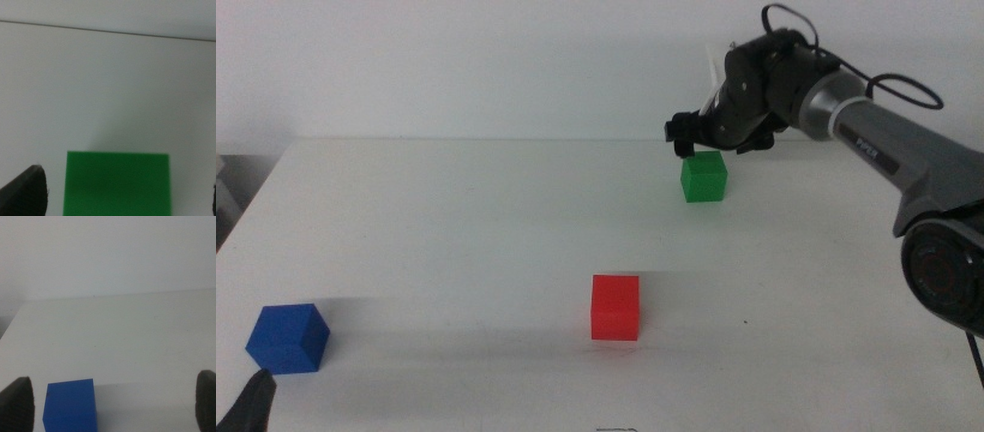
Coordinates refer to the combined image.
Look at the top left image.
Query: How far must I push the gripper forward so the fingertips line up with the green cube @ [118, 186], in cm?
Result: 3.3 centimetres
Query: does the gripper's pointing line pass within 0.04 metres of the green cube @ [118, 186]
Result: Yes
